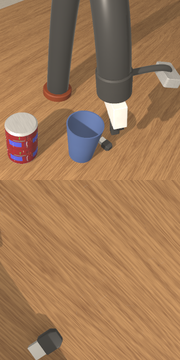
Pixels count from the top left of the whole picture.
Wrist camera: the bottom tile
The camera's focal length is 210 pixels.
### I'd like the distance from the camera to the plug at pixel column 45, row 344.
Maybe 0.224 metres.

### From where this photo was taken, how far away is point column 80, row 357?
Its depth is about 0.245 metres.

### What's the depth to point column 8, row 210?
Around 0.233 metres.

### What's the depth to point column 106, row 230?
Approximately 0.246 metres.

### Camera distance of point column 18, row 311?
Somewhere near 0.235 metres.

### So how far away from us is point column 166, row 233 in this picture?
It's roughly 0.255 metres from the lens.

